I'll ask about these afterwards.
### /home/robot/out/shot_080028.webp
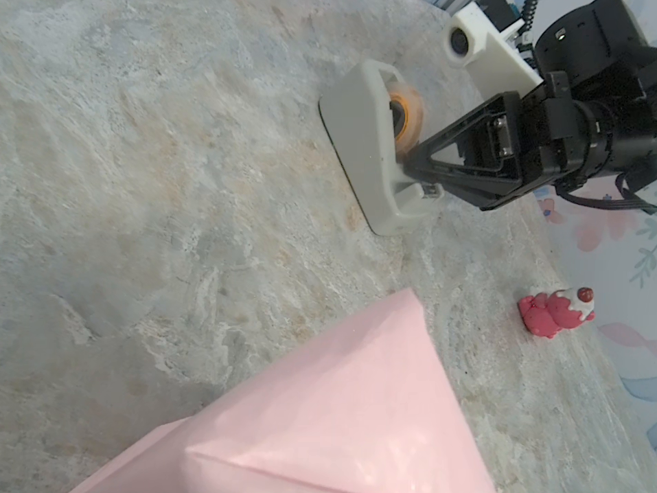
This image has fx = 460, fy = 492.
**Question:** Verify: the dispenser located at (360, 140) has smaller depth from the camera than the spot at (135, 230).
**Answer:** no

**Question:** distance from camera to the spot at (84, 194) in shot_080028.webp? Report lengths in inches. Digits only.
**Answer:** 8.8

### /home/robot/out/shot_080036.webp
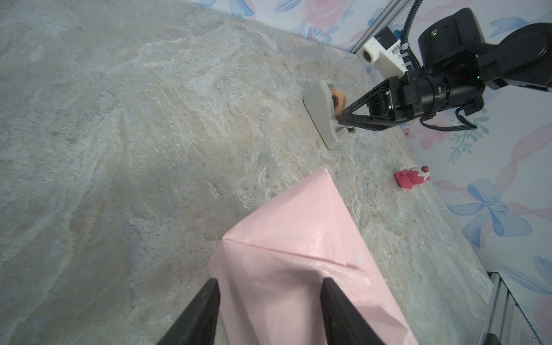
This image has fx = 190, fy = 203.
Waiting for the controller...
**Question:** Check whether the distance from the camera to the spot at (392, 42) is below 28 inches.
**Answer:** yes

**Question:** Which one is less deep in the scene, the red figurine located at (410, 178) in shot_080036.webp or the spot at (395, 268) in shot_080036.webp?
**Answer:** spot at (395, 268) in shot_080036.webp

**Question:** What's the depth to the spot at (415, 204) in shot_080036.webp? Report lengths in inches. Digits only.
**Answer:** 17.7

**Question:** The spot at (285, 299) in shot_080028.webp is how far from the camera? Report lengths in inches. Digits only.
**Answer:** 11.1

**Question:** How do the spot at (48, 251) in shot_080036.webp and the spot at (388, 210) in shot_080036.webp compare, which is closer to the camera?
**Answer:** spot at (48, 251) in shot_080036.webp

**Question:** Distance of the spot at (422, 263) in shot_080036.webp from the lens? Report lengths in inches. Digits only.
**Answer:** 14.7

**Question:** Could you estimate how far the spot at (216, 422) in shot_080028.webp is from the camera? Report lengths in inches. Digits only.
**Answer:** 3.2

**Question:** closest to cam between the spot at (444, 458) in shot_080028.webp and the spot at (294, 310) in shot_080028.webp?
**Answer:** spot at (444, 458) in shot_080028.webp

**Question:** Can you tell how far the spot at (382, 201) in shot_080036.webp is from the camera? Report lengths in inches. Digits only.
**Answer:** 15.4

